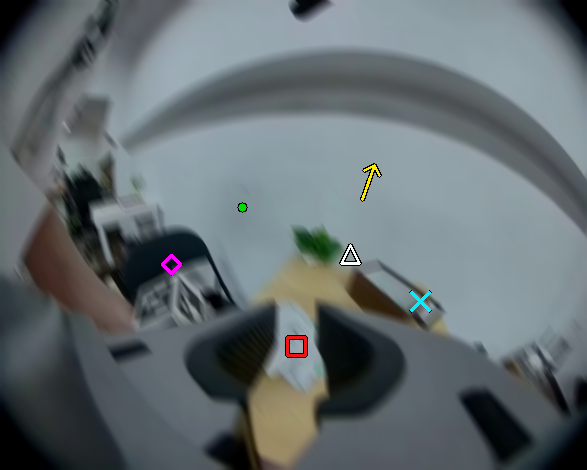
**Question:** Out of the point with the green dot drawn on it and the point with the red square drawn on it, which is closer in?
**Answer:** The point with the red square drawn on it.

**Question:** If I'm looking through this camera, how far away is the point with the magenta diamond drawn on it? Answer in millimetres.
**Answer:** 631 mm.

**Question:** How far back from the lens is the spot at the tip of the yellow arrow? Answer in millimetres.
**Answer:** 477 mm.

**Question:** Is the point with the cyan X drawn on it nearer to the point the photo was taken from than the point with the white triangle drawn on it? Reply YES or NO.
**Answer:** YES.

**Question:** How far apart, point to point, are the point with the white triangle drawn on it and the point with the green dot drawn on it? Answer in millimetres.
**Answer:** 579 mm.

